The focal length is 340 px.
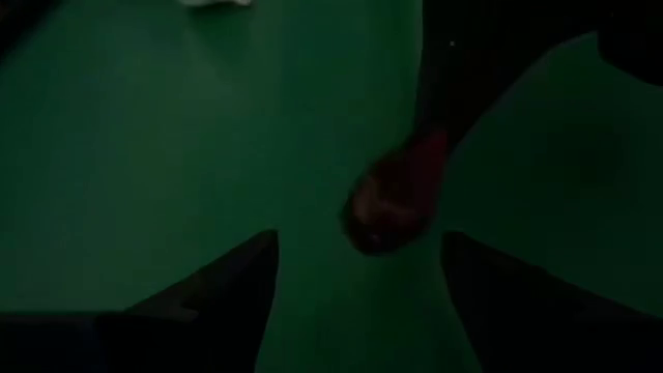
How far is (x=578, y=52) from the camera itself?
0.201 metres

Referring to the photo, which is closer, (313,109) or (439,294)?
(439,294)

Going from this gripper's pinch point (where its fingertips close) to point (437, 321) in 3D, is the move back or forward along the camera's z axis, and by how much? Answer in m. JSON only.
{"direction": "forward", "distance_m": 0.026}

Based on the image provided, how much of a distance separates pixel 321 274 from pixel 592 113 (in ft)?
0.541

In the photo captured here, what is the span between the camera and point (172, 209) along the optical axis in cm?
19.1

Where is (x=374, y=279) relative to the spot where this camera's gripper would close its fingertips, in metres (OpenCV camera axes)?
(0.008, 0.021, 0.040)

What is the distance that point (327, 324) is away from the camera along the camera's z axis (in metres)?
0.142

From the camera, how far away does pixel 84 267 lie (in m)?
0.179

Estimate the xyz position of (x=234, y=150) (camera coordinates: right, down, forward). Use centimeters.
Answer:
(-6.1, -2.4, 20.8)

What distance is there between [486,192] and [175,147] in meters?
0.188

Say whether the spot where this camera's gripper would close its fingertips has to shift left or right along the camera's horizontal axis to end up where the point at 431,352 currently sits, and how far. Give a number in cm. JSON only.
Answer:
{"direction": "right", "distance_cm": 2.8}

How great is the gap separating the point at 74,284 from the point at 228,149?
10.9cm

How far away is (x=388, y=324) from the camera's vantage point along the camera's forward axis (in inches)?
5.42

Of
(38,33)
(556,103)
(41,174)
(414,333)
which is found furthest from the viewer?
(38,33)

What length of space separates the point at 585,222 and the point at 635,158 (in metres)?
0.046

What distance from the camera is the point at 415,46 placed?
0.233 metres

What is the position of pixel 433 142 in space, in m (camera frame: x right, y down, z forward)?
(0.035, -0.017, 0.118)

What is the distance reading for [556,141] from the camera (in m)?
0.172

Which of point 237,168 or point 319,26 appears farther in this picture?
point 319,26

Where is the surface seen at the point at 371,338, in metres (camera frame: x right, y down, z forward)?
(0.015, 0.060, 0.136)

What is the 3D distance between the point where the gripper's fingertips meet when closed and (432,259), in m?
0.054

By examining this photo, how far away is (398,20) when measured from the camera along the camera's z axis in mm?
252

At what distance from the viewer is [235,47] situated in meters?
0.270

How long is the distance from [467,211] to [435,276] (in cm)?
3.6

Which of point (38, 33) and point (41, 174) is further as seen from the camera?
point (38, 33)

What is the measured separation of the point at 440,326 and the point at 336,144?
0.111 meters

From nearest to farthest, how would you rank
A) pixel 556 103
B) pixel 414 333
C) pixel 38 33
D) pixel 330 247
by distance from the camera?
pixel 414 333, pixel 330 247, pixel 556 103, pixel 38 33
